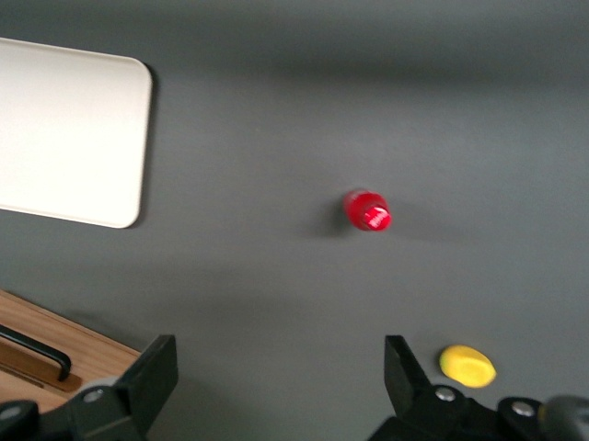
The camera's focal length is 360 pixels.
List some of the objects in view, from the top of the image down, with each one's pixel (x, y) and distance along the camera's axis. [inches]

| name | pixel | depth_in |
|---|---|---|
| white tray | [74, 123] | 22.1 |
| red bottle | [365, 209] | 15.6 |
| yellow lemon | [465, 365] | 22.2 |
| wooden drawer box | [25, 374] | 18.4 |

